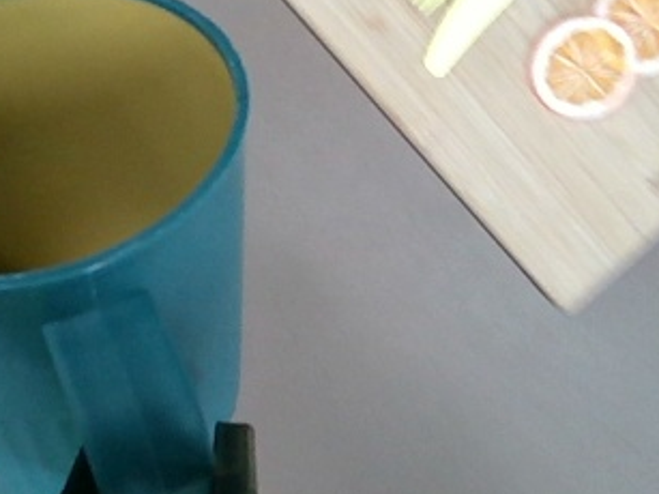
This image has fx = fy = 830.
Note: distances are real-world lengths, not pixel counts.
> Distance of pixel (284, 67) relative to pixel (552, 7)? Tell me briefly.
The distance from pixel (552, 7) to pixel (284, 67) is 15.6 cm.
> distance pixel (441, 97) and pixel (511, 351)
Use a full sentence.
Measured point to point, pixel (441, 97) and pixel (511, 351) are 16.8 cm apart.
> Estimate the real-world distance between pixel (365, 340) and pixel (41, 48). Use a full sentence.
A string stretched from pixel (365, 340) to pixel (41, 48) would measure 38.1 cm.
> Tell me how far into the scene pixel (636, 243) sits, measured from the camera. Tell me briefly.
The image puts pixel (636, 243) at a depth of 52.7 cm.
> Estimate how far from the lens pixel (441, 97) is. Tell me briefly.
Along the camera's viewing axis, pixel (441, 97) is 48.6 cm out.
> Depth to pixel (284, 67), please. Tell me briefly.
Looking through the camera, pixel (284, 67) is about 48.2 cm away.
